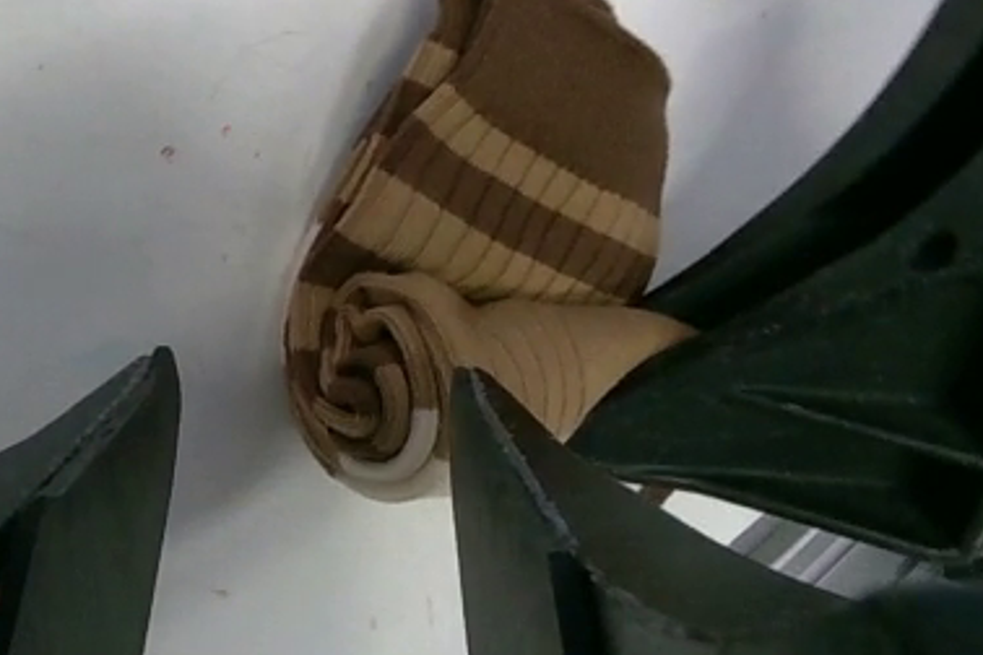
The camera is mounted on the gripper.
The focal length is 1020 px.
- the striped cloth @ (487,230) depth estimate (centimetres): 19.1
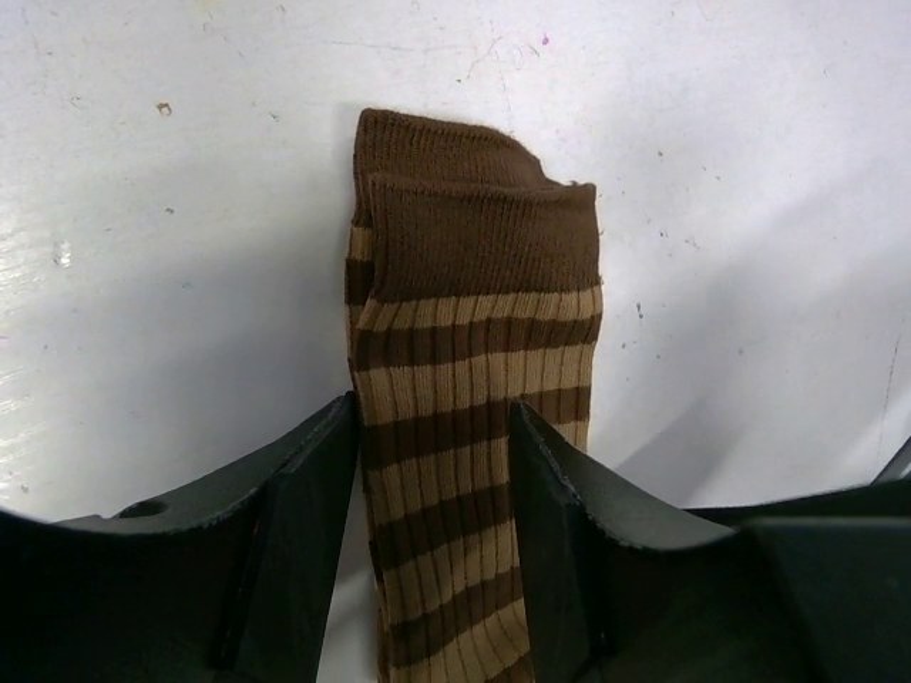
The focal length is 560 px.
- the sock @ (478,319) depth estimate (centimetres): 15.4
